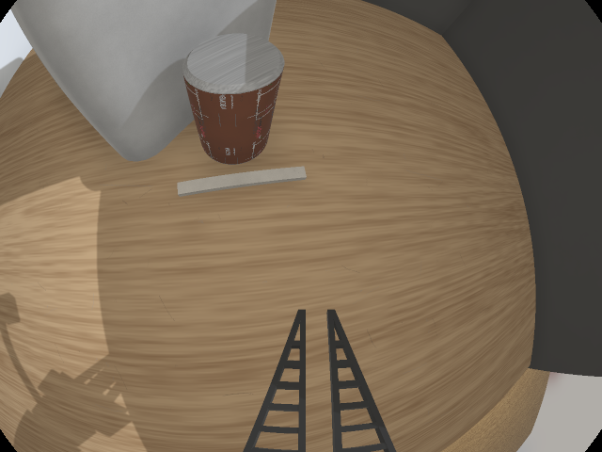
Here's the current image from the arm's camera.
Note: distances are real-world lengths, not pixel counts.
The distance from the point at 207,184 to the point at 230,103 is 10 cm.
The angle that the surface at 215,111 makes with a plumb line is 0 degrees.
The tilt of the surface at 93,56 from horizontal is 90 degrees.
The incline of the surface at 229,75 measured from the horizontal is 0 degrees.
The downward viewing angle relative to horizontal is 72 degrees.
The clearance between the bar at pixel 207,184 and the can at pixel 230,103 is 1 cm.
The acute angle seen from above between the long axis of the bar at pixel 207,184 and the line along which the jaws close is 13 degrees.
